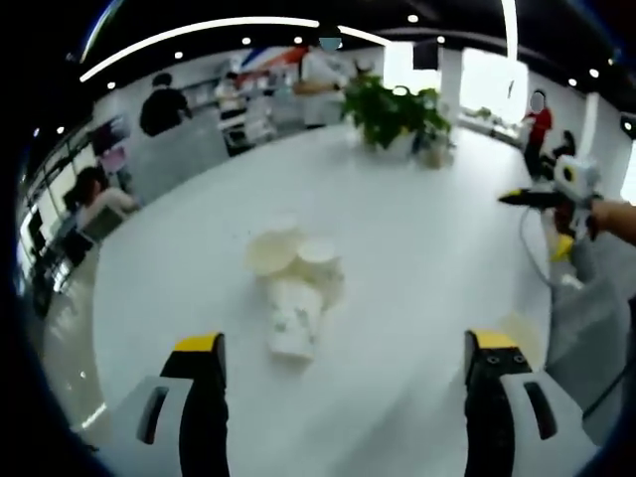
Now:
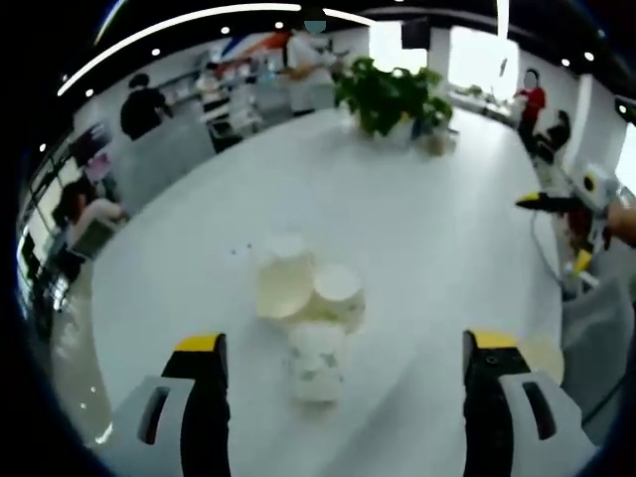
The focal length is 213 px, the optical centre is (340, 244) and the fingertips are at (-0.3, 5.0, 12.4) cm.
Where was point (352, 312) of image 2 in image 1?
[330, 281]
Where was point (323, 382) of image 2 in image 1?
[296, 335]
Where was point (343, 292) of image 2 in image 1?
[321, 257]
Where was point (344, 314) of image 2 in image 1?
[322, 281]
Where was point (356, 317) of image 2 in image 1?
[334, 288]
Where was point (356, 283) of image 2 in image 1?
[335, 253]
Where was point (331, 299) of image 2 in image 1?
[309, 261]
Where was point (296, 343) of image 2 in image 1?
[276, 299]
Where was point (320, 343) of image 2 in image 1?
[295, 298]
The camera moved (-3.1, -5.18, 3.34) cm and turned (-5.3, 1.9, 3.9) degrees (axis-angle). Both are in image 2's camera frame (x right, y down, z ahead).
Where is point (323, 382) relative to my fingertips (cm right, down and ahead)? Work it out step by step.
Match in image 1: (296, 335)
Lens distortion: too large to triangulate
Depth ≈ 17.3 cm
Right of the camera ≈ -1.6 cm
Down from the camera ≈ 13.2 cm
From the fingertips = (right, down, depth) - fingertips = (-1.6, 13.2, 17.3) - (-0.3, 5.0, 12.4) = (-1.3, 8.2, 4.9) cm
Would closing now pinch that exact spot? no
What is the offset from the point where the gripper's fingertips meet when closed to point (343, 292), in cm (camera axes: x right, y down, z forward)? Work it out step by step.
Match in image 1: (321, 257)
Lens distortion: small
Without the rotation = (321, 257) rotated by (5.3, -1.9, -3.9) degrees = (314, 239)
Disparity in y = 239 - 292 = -53 px
Pixels from centre = 239 - 244 = -5 px
Depth = (focal length · move down - pixels from centre · move ahead) / disparity = (213 · (-5.18) - (-5) · 3.34) / (-53) = (-1103.34 - (-16.7)) / (-53) = -1086.64 / (-53) = 20.5 cm
Right of the camera = (x - centre x) · depth / focal length = (343 - 340) · 20.5 / 213 = 0.3 cm
Down from the camera = (y - centre y) · depth / focal length = (292 - 244) · 20.5 / 213 = 4.6 cm
From the fingertips = (right, down, depth) - fingertips = (0.3, 4.6, 20.5) - (-0.3, 5.0, 12.4) = (0.6, -0.4, 8.1) cm
Would closing now pinch that exact spot? no
